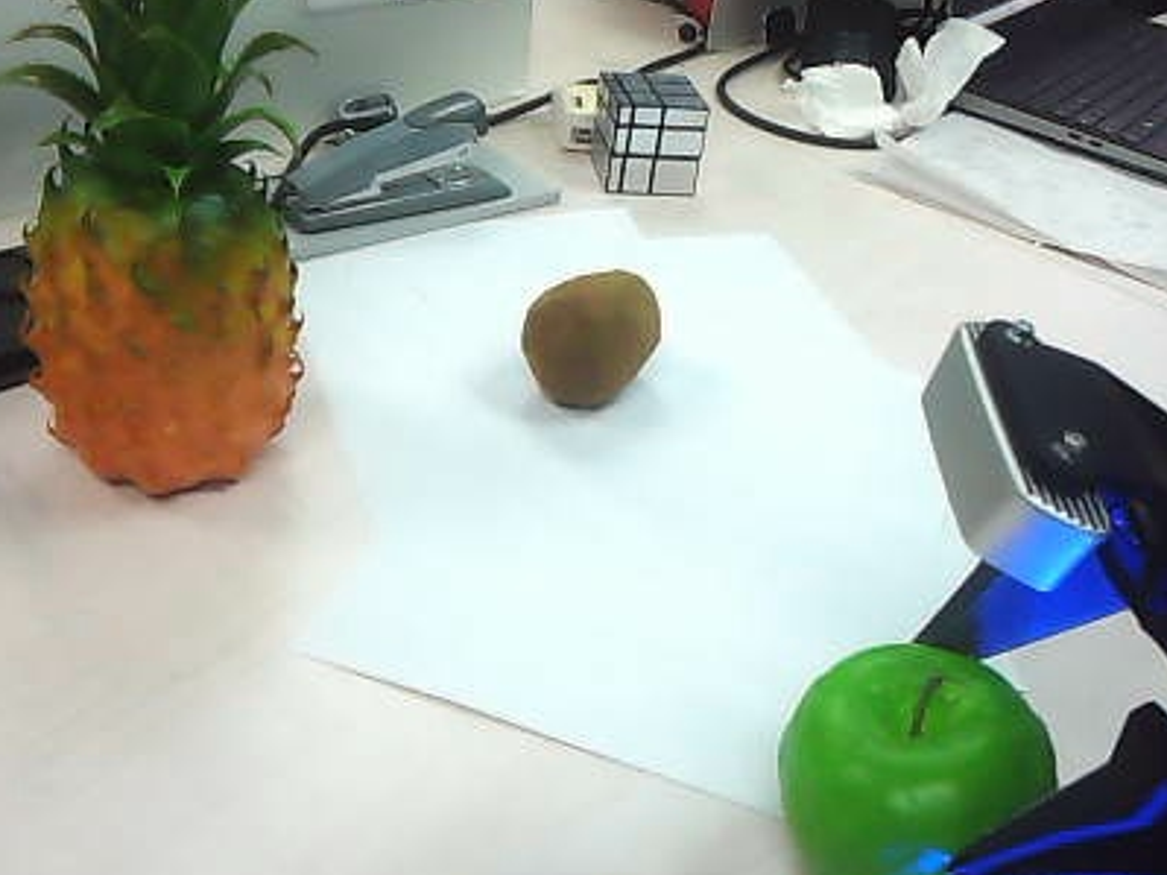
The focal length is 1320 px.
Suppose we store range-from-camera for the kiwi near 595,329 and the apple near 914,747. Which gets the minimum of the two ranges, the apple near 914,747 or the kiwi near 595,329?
the apple
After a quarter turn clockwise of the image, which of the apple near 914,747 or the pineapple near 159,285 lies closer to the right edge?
the pineapple
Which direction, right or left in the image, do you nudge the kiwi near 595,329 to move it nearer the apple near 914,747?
right
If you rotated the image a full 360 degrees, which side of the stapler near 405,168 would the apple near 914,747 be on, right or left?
right
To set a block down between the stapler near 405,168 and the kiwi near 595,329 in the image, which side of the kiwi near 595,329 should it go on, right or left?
left
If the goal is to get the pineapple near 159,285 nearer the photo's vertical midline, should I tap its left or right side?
left
